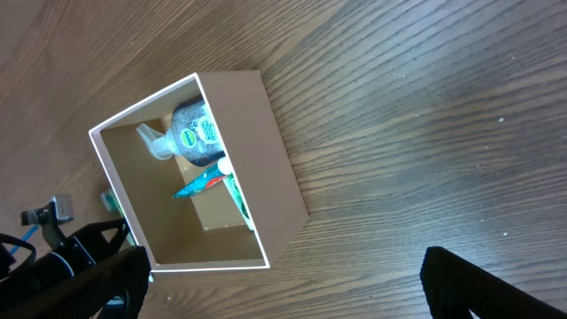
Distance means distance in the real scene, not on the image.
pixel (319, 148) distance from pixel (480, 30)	17.7 centimetres
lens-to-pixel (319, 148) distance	32.3 centimetres
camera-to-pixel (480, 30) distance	23.2 centimetres
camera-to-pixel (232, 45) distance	33.8 centimetres
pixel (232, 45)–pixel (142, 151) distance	18.4 centimetres
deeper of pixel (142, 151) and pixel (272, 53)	pixel (142, 151)
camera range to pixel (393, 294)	33.0 centimetres
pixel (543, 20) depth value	21.4 centimetres
